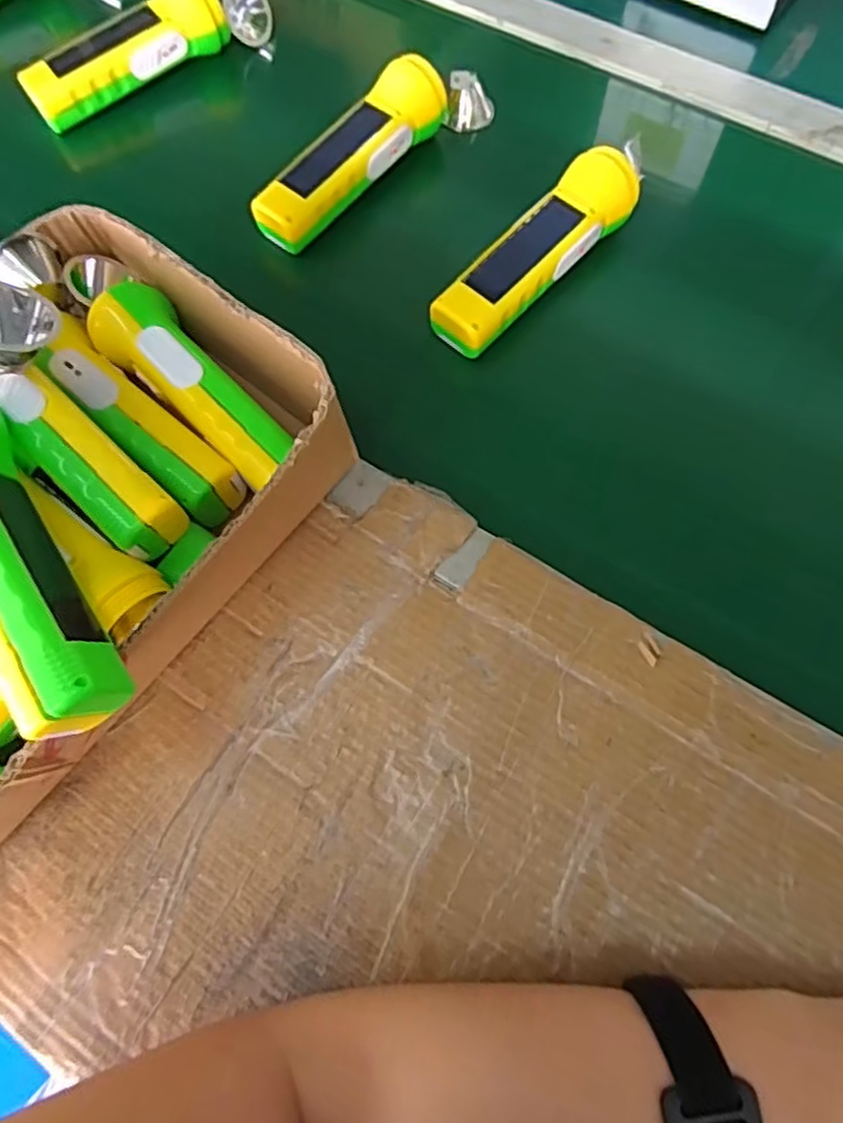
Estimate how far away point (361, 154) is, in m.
0.45
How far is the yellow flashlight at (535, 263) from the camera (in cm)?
44.2
